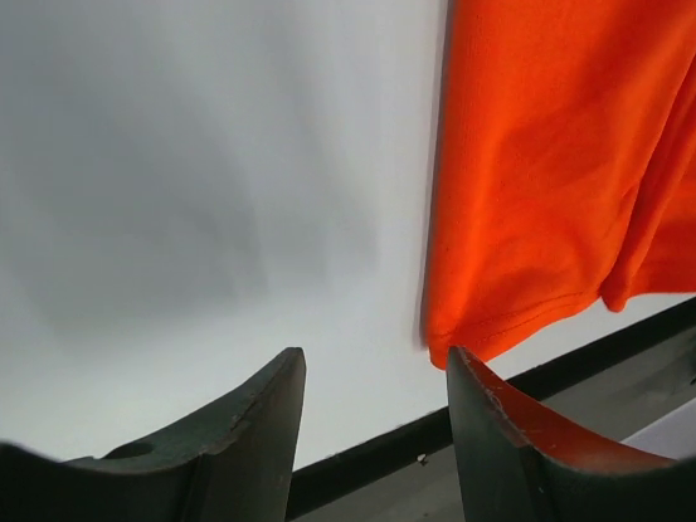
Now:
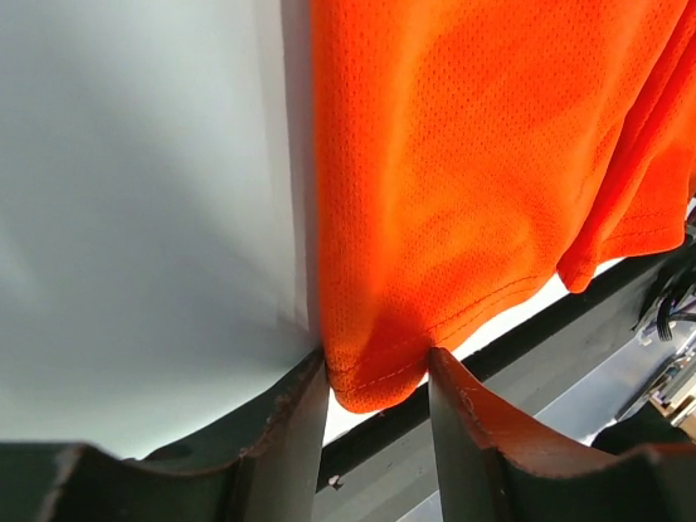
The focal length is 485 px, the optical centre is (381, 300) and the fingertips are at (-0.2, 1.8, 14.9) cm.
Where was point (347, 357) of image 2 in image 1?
[444, 325]
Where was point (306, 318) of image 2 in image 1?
[421, 298]
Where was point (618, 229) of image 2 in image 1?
[647, 267]
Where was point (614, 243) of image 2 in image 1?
[645, 277]
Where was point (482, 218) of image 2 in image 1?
[539, 243]
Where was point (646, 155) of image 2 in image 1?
[657, 209]
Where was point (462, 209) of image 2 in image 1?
[525, 236]
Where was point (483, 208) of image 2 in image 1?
[540, 236]
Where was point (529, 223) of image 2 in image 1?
[572, 251]
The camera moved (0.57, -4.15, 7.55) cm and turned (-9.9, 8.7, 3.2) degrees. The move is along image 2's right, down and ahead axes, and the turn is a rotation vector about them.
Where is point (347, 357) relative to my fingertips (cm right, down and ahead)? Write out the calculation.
Same point in image 1: (444, 325)
Lens distortion: small
With the camera's turn undone = (444, 325) rotated by (9.9, -8.7, -3.2) degrees = (369, 239)
Shift in y = 239 - 357 = -118 px
Pixels from centre = 239 - 300 = -61 px
Depth = (focal length × move down - pixels from centre × move ahead) / shift = (485 × (-4.15) - (-61) × 7.55) / (-118) = (-2012.75 - (-460.55)) / (-118) = -1552.2 / (-118) = 13.2 cm
Right of the camera = (x - centre x) × depth / focal length = (347 - 381) × 13.2 / 485 = -0.9 cm
Down from the camera = (y - centre y) × depth / focal length = (357 - 300) × 13.2 / 485 = 1.6 cm
From the fingertips = (right, down, depth) - fingertips = (-0.9, 1.6, 13.2) - (-0.2, 1.8, 14.9) = (-0.7, -0.2, -1.7) cm
If I closed now, would that point be between the fingertips? maybe
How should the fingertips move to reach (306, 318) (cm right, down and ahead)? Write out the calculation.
Same point in image 1: (421, 298)
Lens distortion: small
With the camera's turn undone = (421, 298) rotated by (9.9, -8.7, -3.2) degrees = (345, 213)
Shift in y = 213 - 318 = -105 px
Pixels from centre = 213 - 300 = -87 px
Depth = (focal length × move down - pixels from centre × move ahead) / shift = (485 × (-4.15) - (-87) × 7.55) / (-105) = (-2012.75 - (-656.85)) / (-105) = -1355.9 / (-105) = 12.9 cm
Right of the camera = (x - centre x) × depth / focal length = (306 - 381) × 12.9 / 485 = -2.0 cm
Down from the camera = (y - centre y) × depth / focal length = (318 - 300) × 12.9 / 485 = 0.5 cm
From the fingertips = (right, down, depth) - fingertips = (-2.0, 0.5, 12.9) - (-0.2, 1.8, 14.9) = (-1.8, -1.3, -2.0) cm
If I closed now, would that point be between the fingertips? no
